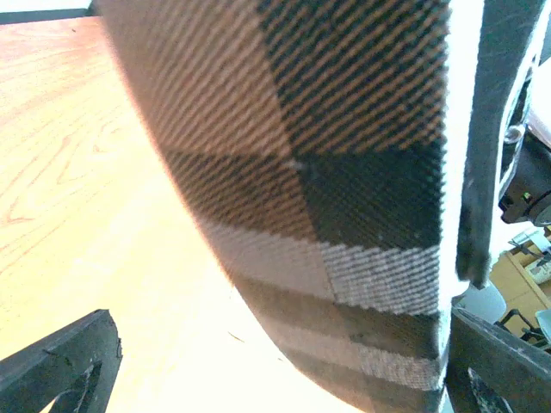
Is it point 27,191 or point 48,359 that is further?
point 27,191

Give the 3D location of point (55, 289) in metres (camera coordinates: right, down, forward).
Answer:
(-0.177, 0.067, 0.273)

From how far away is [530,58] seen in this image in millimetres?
80

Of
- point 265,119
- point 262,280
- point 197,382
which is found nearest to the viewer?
point 265,119

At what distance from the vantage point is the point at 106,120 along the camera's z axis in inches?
17.68

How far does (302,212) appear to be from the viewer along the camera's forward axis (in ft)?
0.224

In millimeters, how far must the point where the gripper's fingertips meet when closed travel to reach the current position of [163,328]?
260

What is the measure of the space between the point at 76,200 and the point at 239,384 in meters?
0.248

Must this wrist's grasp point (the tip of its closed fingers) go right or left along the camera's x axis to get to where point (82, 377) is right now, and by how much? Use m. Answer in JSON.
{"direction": "left", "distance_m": 0.048}

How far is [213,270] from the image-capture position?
41.4 cm

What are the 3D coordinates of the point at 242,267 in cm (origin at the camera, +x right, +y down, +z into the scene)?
(-0.8, 1.6, 8.8)

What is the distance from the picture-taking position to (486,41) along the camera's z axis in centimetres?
8.3

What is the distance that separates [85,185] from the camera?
36.0cm

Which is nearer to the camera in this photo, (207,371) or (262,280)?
(262,280)

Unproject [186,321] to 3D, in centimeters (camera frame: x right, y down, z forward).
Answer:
(-8.8, 11.6, 34.1)

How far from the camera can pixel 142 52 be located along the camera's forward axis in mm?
58

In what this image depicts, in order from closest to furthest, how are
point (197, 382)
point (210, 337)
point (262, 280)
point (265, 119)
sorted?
point (265, 119) < point (262, 280) < point (197, 382) < point (210, 337)

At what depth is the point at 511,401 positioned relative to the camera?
0.066m

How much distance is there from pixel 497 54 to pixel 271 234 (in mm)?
70

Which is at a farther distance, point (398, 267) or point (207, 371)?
point (207, 371)

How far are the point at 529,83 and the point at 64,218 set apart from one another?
35.4cm

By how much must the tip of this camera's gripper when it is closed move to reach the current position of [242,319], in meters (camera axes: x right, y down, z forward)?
(-0.037, 0.097, 0.301)

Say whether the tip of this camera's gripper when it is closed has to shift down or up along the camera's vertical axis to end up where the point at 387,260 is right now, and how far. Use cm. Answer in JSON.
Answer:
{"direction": "up", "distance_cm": 2.4}

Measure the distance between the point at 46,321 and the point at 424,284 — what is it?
0.934ft

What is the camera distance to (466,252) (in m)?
0.075

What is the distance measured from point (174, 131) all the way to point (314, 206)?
3.1 cm

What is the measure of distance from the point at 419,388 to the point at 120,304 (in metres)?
0.280
